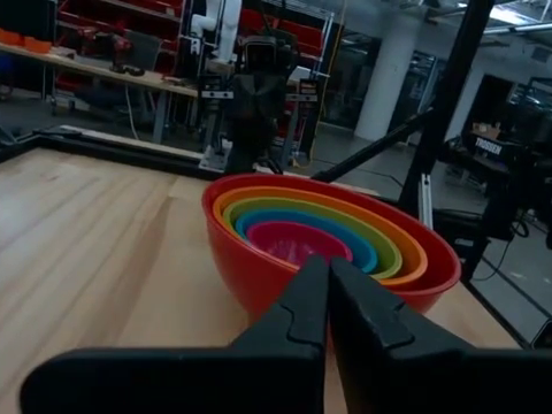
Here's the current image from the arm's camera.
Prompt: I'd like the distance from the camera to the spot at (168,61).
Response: Approximately 3.325m.

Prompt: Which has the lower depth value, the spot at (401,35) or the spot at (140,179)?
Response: The spot at (140,179).

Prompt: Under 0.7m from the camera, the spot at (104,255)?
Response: Yes.

